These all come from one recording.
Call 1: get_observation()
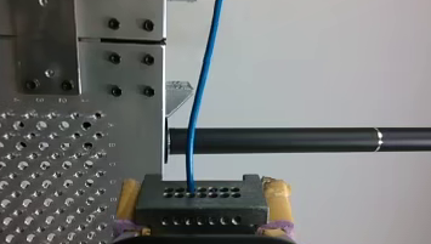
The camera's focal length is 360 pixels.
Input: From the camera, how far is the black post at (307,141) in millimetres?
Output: 425 mm
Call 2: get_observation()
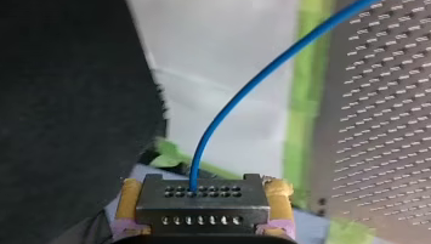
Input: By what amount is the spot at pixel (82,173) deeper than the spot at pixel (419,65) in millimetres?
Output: 162 mm
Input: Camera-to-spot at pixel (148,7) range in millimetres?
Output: 591 mm
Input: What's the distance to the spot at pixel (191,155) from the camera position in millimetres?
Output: 765 mm
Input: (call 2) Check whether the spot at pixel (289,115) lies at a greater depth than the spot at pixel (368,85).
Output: yes
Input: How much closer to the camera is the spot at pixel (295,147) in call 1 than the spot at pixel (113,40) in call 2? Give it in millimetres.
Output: 200 mm
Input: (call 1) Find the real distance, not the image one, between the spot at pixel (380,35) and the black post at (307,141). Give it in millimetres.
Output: 750 mm
